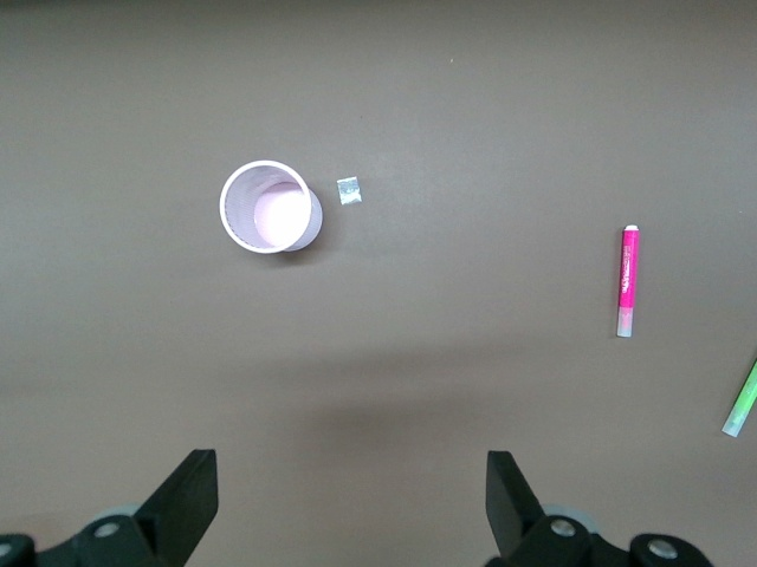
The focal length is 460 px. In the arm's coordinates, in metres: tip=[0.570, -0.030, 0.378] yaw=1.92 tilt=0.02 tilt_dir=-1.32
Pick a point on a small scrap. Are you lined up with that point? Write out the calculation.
Small scrap: pixel (348, 191)
Where the gripper would land: (379, 313)
Gap right in the image ≈ -0.033 m
Gap up in the image ≈ 0.143 m
Image right, in the arm's axes = (cos(yaw), sin(yaw)) = (cos(1.92), sin(1.92)) = (-0.342, 0.940)
Image up, in the arm's axes = (-sin(yaw), cos(yaw)) = (-0.940, -0.342)
Move = gap right · image right + gap up · image up = -0.033 · (-0.342, 0.940) + 0.143 · (-0.940, -0.342) = (-0.123, -0.080) m
New position = tip + move = (0.570, -0.030) + (-0.123, -0.080) = (0.447, -0.110) m
Length of the move = √((-0.123)² + (-0.080)²) = 0.147 m
Lined up (within 0.02 m)? 0.147 ≥ 0.02, so no
